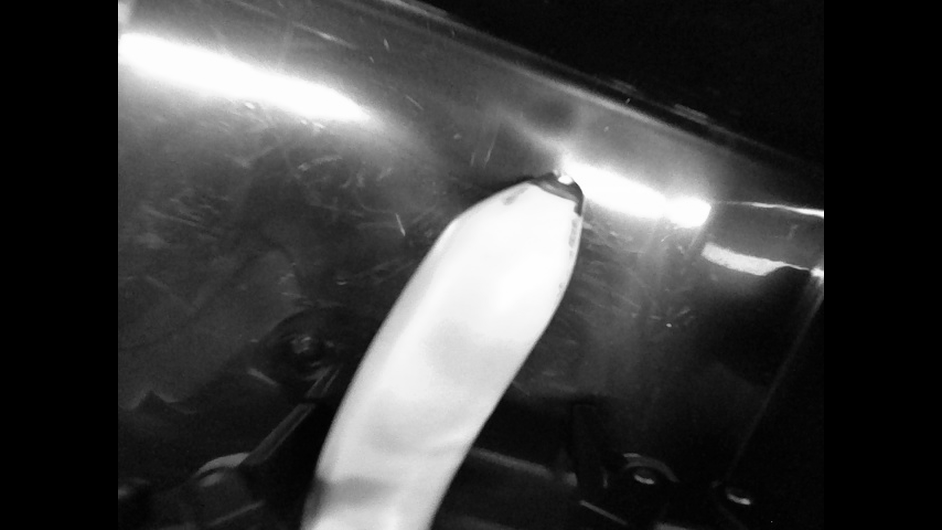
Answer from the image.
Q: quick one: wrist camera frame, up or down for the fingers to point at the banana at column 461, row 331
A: up
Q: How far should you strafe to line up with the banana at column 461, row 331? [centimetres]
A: right 0.7
